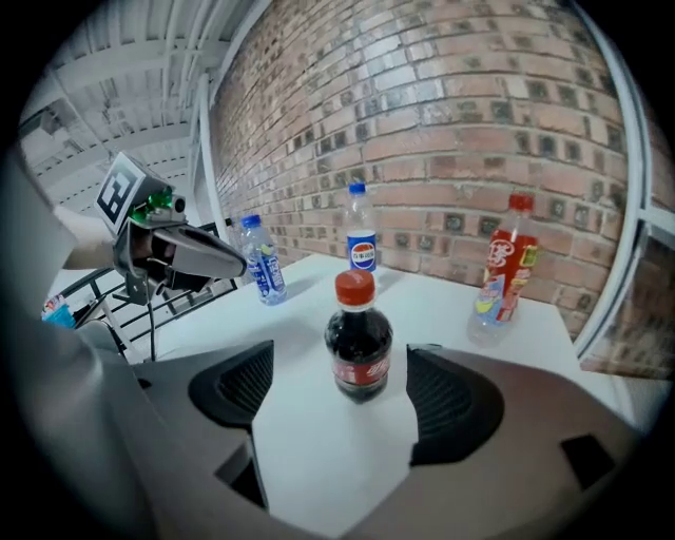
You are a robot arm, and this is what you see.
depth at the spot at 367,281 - 0.111 metres.
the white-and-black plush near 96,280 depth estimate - Not found.
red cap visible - Yes.
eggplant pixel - No eggplant in this image.
